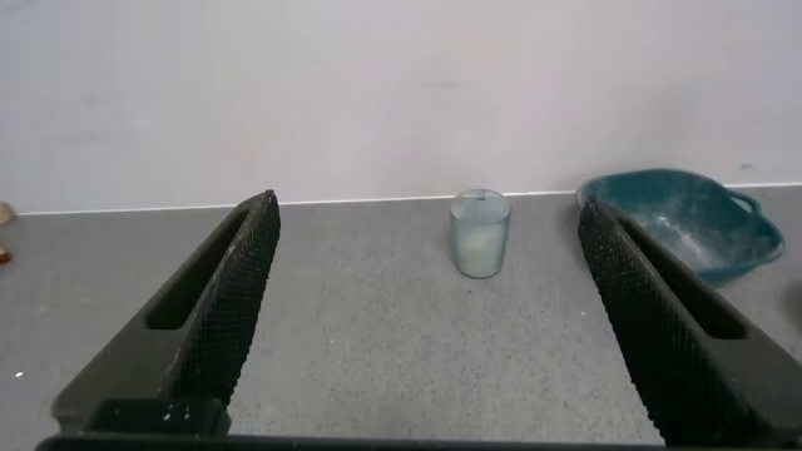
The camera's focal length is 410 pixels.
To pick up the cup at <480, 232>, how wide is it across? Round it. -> 7 cm
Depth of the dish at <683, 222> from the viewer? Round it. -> 61 cm
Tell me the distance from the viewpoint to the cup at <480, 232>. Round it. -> 54 cm
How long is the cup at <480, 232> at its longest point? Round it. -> 13 cm
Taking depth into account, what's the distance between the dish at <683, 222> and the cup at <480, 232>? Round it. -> 33 cm
